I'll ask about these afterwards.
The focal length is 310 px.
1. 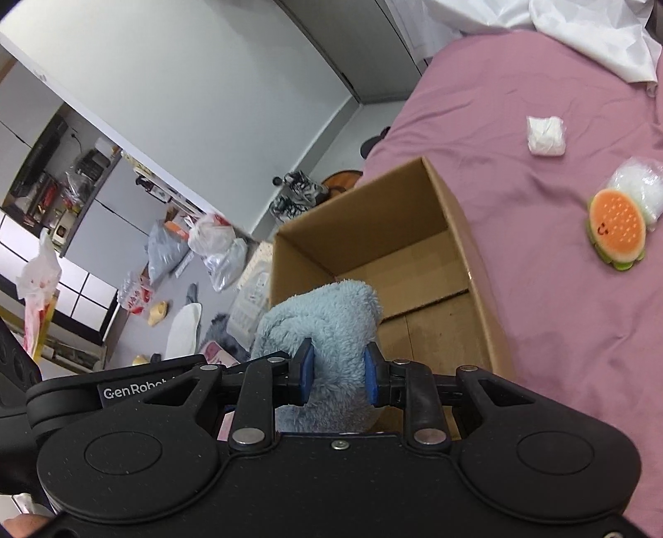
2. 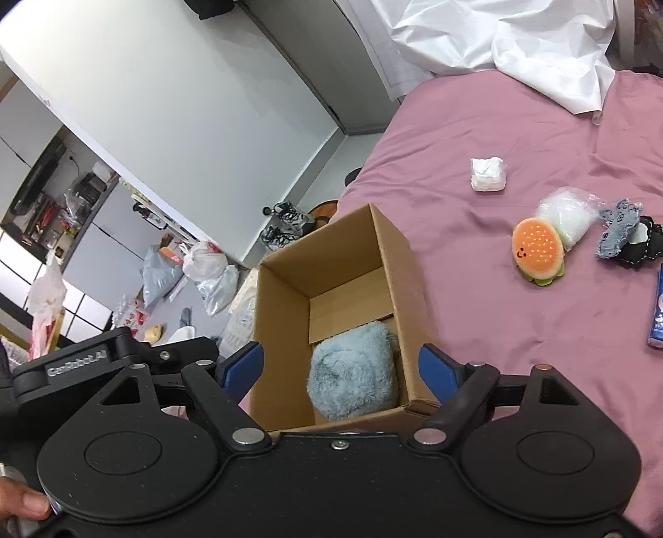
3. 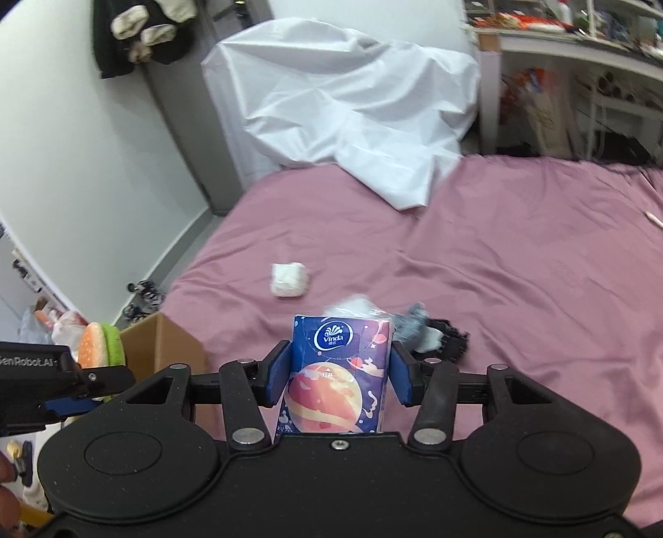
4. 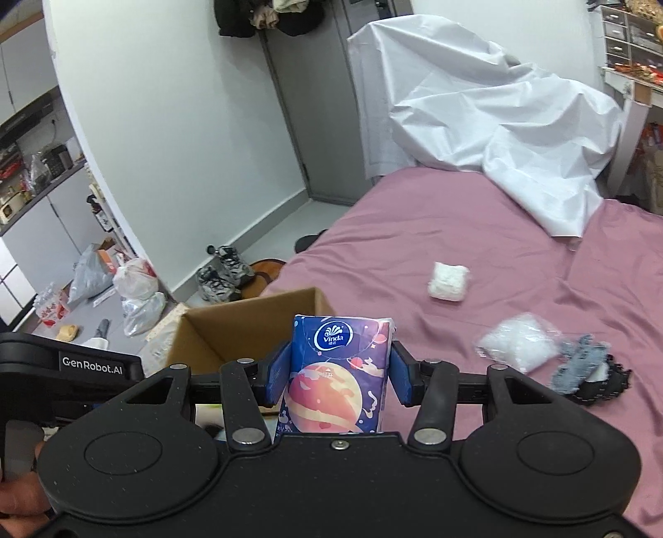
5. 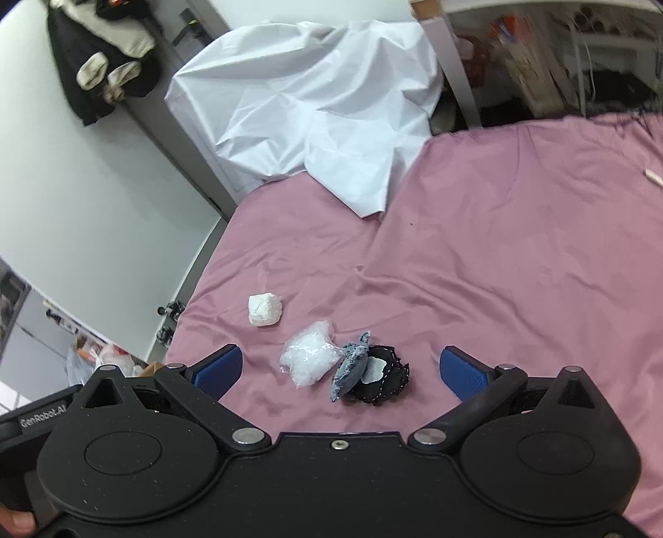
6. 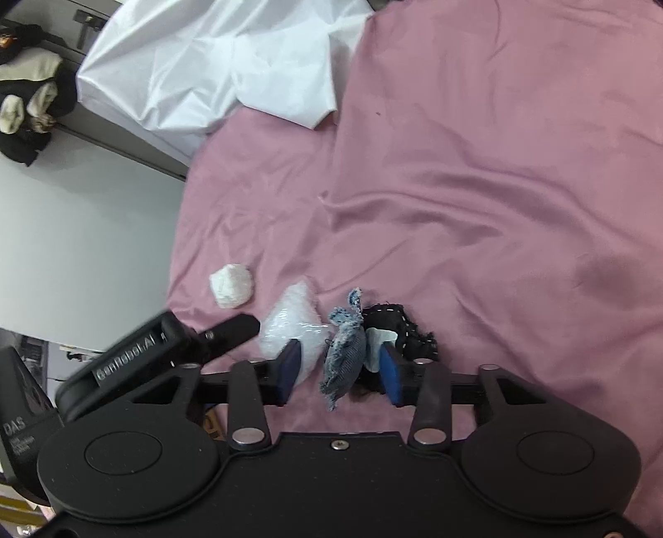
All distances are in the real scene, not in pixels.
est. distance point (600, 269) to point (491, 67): 162 millimeters
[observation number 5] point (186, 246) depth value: 1474 millimeters
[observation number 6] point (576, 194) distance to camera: 125 millimeters
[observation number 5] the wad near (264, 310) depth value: 387 millimeters
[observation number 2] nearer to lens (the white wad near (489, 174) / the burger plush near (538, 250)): the burger plush
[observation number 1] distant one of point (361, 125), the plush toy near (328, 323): point (361, 125)
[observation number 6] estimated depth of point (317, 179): 270 millimeters
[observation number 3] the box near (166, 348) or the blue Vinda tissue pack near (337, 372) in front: the blue Vinda tissue pack
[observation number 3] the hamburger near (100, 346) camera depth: 156 millimeters
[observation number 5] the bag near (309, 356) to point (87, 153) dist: 1431 millimeters
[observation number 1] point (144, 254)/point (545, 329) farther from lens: point (144, 254)
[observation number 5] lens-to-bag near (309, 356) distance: 299 millimeters
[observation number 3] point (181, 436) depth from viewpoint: 52 millimeters
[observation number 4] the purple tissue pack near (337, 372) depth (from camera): 118 millimeters
